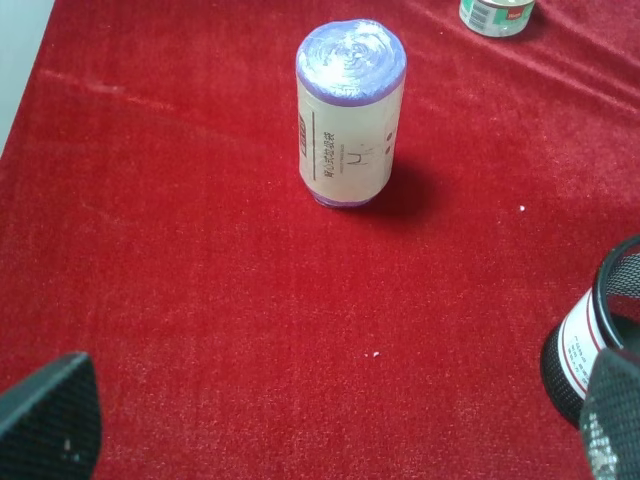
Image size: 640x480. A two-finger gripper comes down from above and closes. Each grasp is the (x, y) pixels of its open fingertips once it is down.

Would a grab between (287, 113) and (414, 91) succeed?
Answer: Yes

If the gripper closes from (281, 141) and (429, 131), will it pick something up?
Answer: No

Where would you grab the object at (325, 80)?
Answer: [[279, 88], [418, 98]]

